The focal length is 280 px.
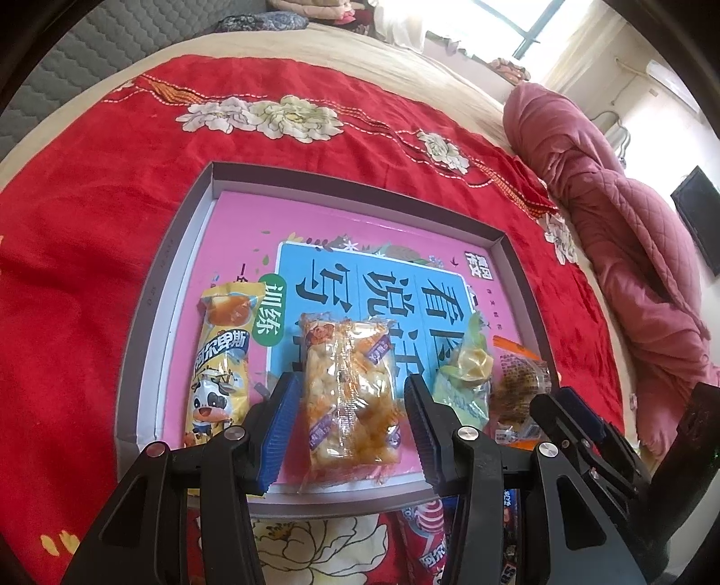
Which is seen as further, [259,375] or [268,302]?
[268,302]

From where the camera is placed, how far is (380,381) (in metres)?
0.14

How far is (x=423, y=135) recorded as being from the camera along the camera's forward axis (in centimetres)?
35.6

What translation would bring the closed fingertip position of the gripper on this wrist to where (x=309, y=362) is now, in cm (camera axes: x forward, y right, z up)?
(0.4, -2.2, 0.8)

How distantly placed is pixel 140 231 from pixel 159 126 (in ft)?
0.59

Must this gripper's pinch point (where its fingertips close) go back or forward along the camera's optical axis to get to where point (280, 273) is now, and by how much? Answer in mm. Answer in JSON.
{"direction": "forward", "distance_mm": 54}

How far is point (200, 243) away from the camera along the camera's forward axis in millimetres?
172

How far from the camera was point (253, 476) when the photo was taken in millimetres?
62

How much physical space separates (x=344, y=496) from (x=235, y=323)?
0.353 ft

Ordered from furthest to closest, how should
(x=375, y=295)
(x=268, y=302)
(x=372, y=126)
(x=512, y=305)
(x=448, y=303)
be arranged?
1. (x=372, y=126)
2. (x=512, y=305)
3. (x=448, y=303)
4. (x=375, y=295)
5. (x=268, y=302)

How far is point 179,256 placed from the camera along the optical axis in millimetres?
154

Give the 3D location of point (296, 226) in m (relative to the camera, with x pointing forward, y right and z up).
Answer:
(0.209, -0.046, 0.065)

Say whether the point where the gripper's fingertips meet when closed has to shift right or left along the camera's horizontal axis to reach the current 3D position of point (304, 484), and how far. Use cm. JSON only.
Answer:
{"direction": "left", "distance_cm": 2.5}

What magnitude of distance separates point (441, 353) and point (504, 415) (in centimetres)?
6.7

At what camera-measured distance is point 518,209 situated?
1.188 feet

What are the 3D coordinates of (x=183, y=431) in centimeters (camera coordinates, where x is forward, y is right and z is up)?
(11.5, -9.0, -6.5)

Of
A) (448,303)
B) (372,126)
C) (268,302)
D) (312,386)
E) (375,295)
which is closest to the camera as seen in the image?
(312,386)

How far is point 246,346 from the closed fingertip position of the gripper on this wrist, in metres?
0.06

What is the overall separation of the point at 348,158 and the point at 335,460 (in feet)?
0.92

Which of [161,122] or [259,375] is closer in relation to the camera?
[259,375]

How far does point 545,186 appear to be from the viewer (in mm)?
395

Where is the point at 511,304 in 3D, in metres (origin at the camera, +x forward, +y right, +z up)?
(0.253, 0.162, 0.004)

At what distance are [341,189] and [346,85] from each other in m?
0.33

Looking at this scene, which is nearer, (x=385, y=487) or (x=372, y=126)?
(x=385, y=487)

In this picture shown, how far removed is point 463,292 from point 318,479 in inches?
7.70

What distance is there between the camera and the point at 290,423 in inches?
3.96

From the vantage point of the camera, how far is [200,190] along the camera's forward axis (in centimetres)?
17.0
